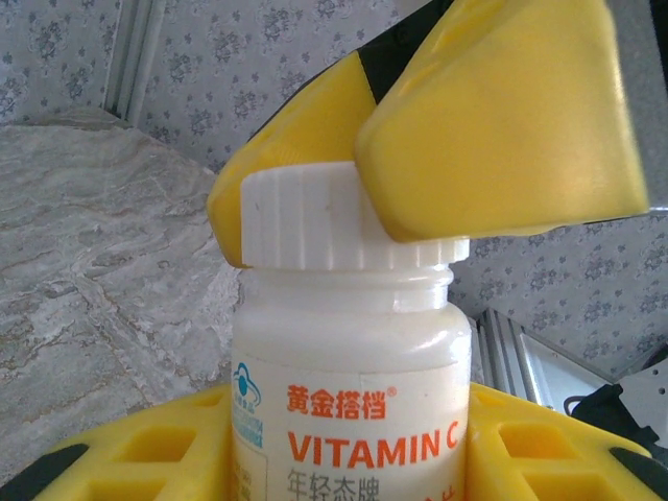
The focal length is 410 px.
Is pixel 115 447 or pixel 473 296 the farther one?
pixel 473 296

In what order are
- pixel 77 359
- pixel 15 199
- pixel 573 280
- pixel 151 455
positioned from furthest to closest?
pixel 573 280
pixel 15 199
pixel 77 359
pixel 151 455

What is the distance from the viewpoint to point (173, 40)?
62.8 cm

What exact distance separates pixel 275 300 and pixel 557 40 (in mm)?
51

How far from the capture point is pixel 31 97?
523 millimetres

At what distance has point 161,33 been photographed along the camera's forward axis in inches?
24.70

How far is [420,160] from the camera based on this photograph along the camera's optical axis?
49 millimetres

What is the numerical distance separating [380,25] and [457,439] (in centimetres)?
60.9

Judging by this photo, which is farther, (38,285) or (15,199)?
(15,199)

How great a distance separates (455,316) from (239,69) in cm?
65.7

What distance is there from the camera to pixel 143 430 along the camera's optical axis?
0.068m

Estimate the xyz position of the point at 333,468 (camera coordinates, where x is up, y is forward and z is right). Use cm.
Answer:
(-3.2, 6.0, -0.1)

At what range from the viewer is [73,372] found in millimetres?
322

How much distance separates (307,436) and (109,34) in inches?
28.13

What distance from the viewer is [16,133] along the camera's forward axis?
49.6 cm

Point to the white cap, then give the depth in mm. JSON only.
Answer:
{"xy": [304, 214], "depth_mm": 60}

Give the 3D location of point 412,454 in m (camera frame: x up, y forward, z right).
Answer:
(-0.031, 0.061, 0.011)

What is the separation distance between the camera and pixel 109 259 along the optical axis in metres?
0.421

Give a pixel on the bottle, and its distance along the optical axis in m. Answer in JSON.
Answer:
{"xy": [350, 356], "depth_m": 0.059}
